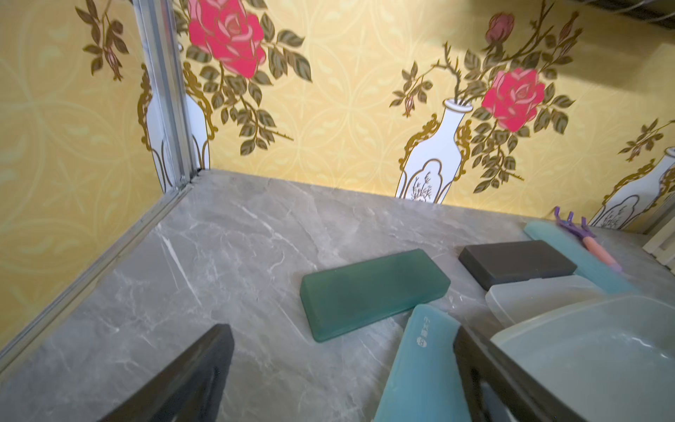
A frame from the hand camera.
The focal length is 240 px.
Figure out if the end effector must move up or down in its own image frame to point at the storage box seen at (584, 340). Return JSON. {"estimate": "down"}
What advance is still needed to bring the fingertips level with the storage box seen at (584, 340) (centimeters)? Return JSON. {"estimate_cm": 13.1}
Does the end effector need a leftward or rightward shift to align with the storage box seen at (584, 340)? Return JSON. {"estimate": "right"}
